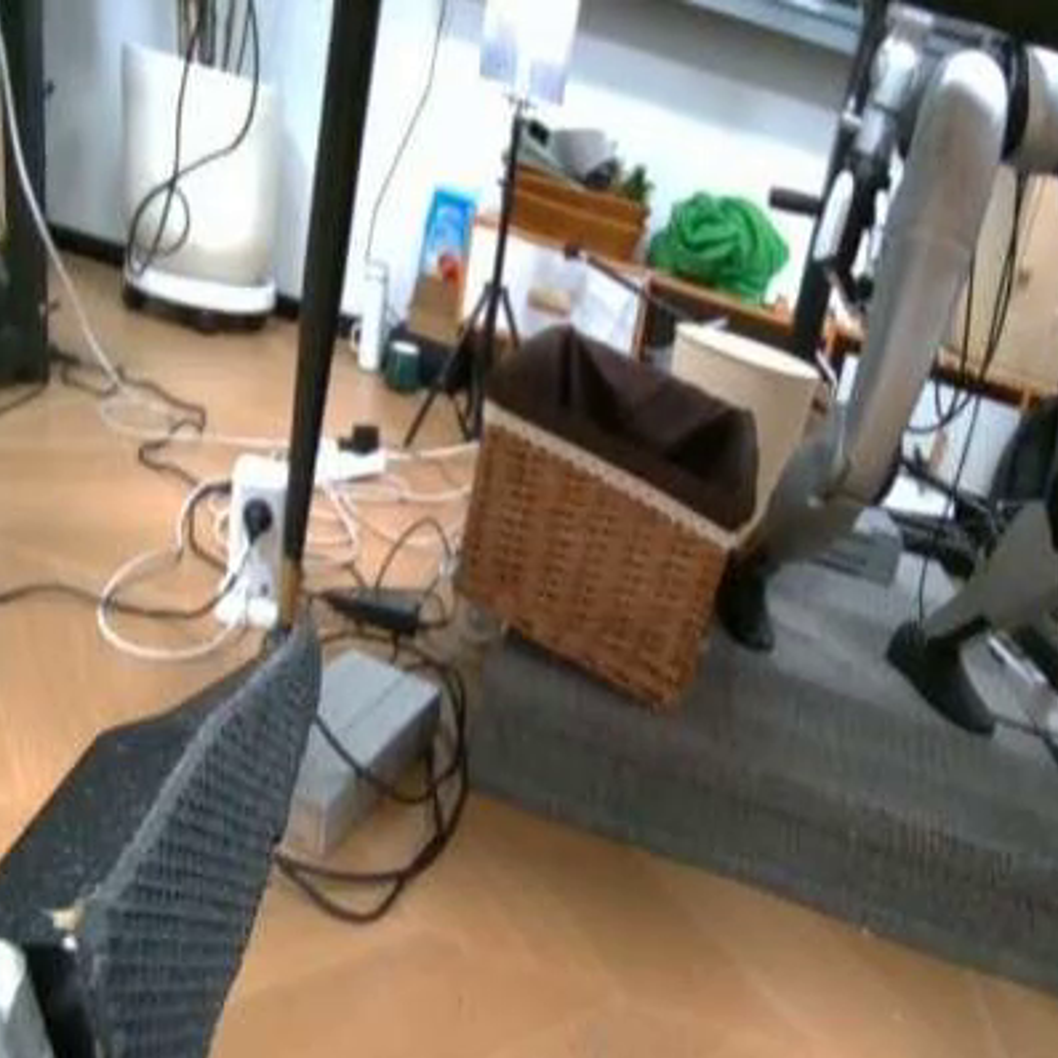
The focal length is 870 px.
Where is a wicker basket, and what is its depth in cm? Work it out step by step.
Location: (598, 566)
Edges: (472, 502), (708, 626)
Size in the image = sqrt((708 - 472)^2 + (626 - 502)^2) = 267 px
Physical size: about 29.3 cm
Depth = focal length * physical size / size in the image = 870 * 29.3 / 267 = 95.5 cm
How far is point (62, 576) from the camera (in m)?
1.16
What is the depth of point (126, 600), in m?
1.16
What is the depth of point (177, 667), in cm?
106.4
